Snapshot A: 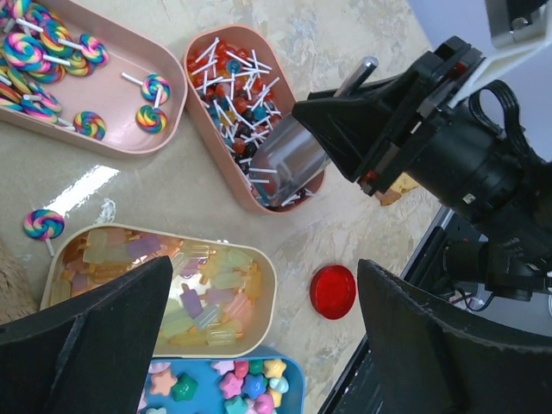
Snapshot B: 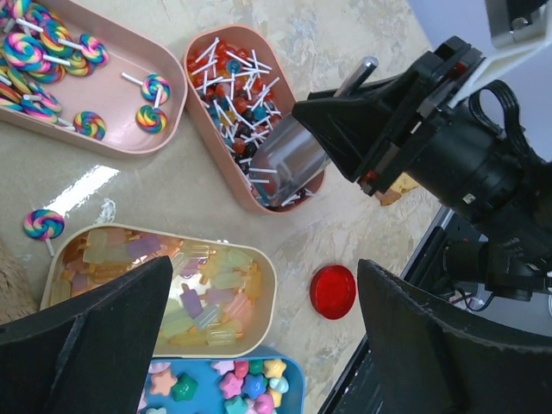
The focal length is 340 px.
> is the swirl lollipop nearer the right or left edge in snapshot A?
left
